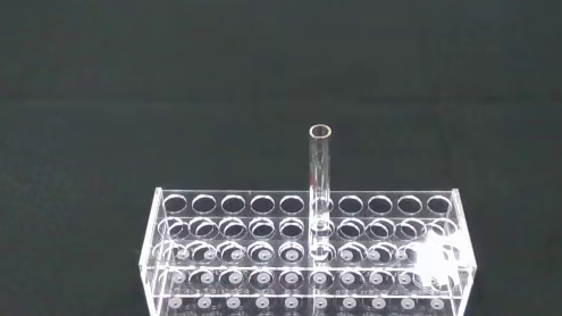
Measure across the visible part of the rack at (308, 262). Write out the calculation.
Actual size: about 24.8 cm
Edges: (148, 223), (466, 224)
Apparent size = sqrt((466 - 148)^2 + (224 - 223)^2) = 318 px
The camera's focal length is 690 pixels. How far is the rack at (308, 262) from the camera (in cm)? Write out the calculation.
Distance from the camera = focal length * actual size / apparent size = 690 * 24.8 / 318 = 53.8 cm
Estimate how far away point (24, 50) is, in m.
0.846
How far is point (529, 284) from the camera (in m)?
0.592
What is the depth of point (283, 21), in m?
0.896
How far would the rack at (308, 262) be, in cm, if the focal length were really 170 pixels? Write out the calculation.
Distance from the camera = focal length * actual size / apparent size = 170 * 24.8 / 318 = 13.3 cm
